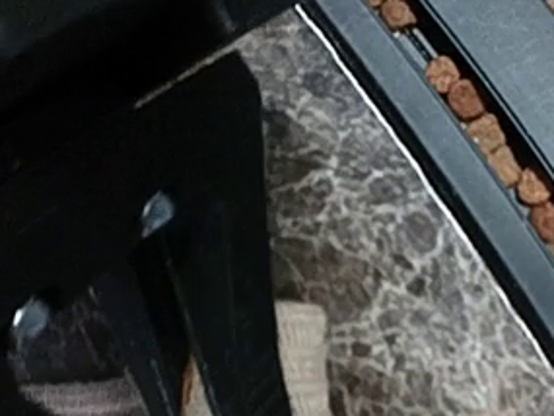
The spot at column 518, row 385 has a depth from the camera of 116 mm.
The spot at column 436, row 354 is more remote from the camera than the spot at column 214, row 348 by 26 mm.
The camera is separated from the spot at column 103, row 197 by 76 mm.
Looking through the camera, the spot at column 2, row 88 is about 55 mm away.
